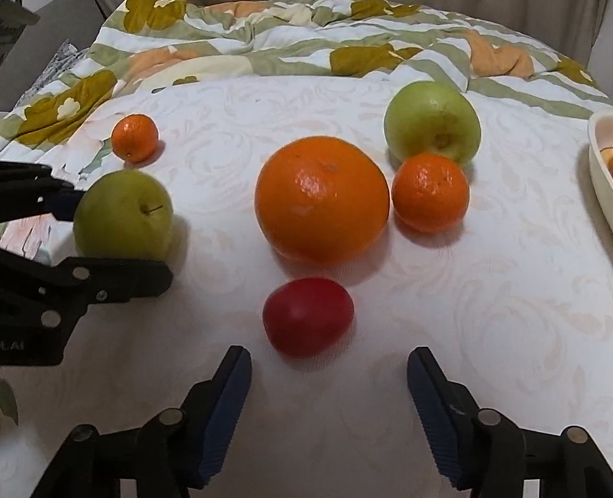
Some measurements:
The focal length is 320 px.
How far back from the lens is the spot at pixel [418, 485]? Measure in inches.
Approximately 3.5 in.
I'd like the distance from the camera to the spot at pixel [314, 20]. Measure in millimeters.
Approximately 767 mm.
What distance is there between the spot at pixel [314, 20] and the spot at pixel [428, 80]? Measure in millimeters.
Approximately 545 mm.
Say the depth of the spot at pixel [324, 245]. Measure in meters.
Approximately 0.120 m.
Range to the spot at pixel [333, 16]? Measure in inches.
Approximately 30.5 in.
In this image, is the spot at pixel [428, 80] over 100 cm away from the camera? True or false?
False.
